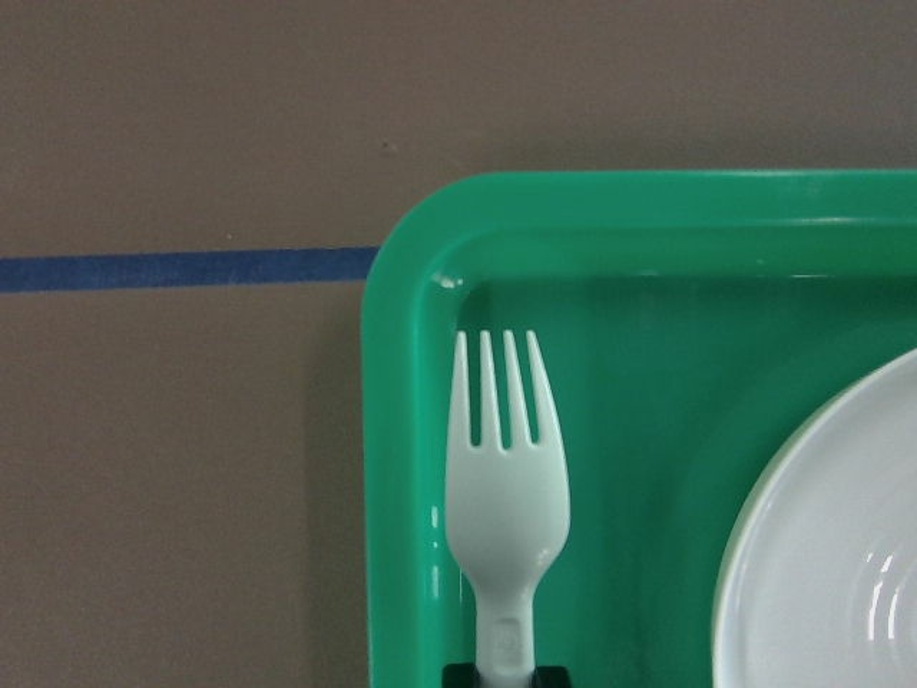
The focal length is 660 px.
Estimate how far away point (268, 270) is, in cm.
19.8
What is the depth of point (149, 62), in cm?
19.4
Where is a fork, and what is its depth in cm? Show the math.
Pixel: (505, 495)
Edges: (444, 508), (569, 508)
Size in pixels = 569 - 444 = 125 px
True size ≈ 2.6 cm
Depth = focal length × true size / size in pixels = 660 × 2.6 / 125 = 13.7 cm
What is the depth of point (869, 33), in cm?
20.0
